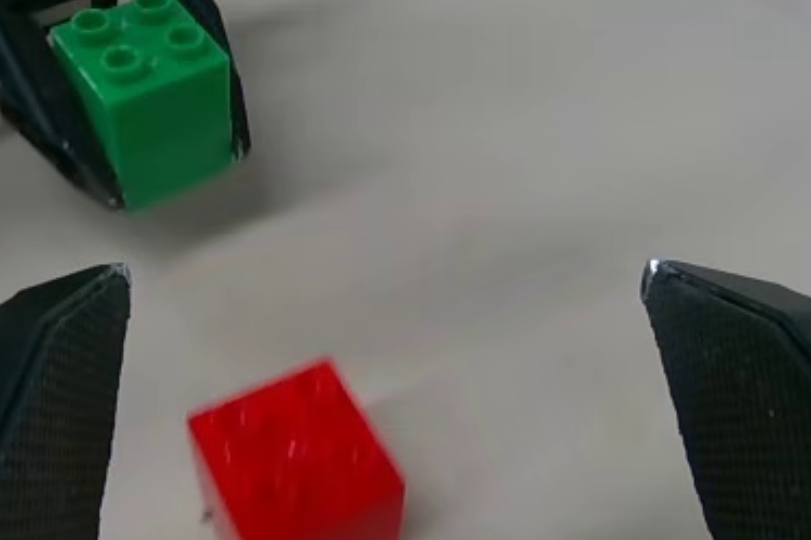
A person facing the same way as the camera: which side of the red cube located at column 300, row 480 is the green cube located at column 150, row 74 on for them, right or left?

left

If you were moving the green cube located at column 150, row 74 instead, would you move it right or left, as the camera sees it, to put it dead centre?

right

